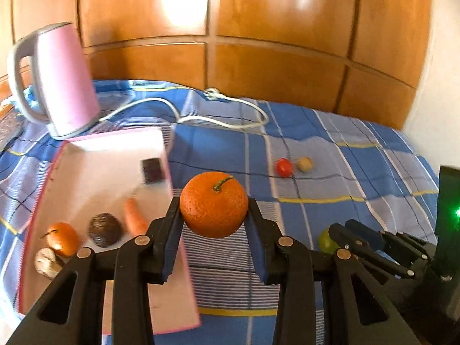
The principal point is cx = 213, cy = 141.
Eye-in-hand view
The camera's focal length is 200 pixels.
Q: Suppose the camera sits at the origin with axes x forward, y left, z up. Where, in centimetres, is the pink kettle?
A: (27.1, 29.2, 13.0)
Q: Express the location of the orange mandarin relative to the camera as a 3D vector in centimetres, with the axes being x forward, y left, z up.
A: (9.6, -0.1, -2.7)
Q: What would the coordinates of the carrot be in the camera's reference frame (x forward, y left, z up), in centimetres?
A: (19.5, 8.4, -7.2)
